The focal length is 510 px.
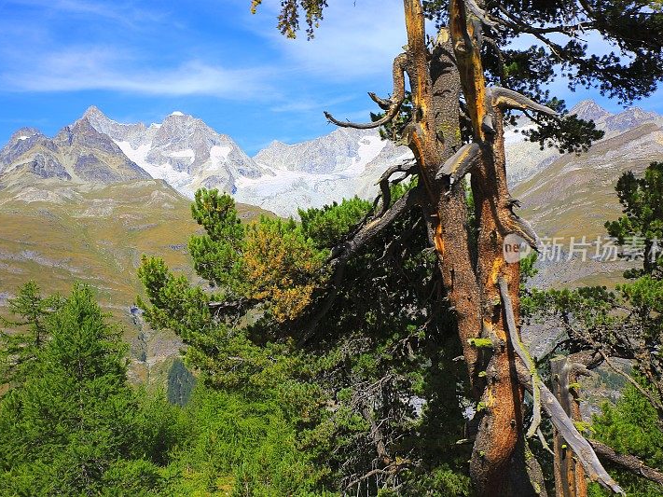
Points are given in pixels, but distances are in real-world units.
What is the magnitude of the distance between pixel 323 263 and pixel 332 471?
416cm

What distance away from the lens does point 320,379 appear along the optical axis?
10057 mm

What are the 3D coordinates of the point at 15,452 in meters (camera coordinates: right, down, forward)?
(-16.94, 10.95, 27.56)

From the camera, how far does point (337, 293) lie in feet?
34.4

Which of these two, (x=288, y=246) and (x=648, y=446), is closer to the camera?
(x=288, y=246)

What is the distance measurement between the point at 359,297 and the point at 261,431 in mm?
17450

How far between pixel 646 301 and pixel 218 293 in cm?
887

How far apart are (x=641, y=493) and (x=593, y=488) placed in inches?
55.5

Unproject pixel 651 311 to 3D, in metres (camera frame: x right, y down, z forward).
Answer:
(6.76, 1.34, 10.73)

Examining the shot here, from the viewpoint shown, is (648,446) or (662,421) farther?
(648,446)

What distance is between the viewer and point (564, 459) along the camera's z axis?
7481 millimetres

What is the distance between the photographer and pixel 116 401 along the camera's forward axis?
86.0ft

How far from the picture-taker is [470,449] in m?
9.04

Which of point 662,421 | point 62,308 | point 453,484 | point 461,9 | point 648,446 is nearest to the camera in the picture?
point 461,9

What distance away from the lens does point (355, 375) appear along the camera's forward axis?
10.0 m

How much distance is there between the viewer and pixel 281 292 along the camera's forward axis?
32.2 feet

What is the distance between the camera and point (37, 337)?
34136 millimetres

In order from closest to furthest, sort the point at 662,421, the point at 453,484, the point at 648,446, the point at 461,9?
1. the point at 461,9
2. the point at 453,484
3. the point at 662,421
4. the point at 648,446

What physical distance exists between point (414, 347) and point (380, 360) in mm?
848

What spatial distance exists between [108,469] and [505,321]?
25.3 meters

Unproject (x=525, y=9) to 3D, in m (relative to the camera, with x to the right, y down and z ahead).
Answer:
(3.83, -4.72, 10.06)

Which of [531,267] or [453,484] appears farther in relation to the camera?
[531,267]

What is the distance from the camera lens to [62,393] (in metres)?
25.4
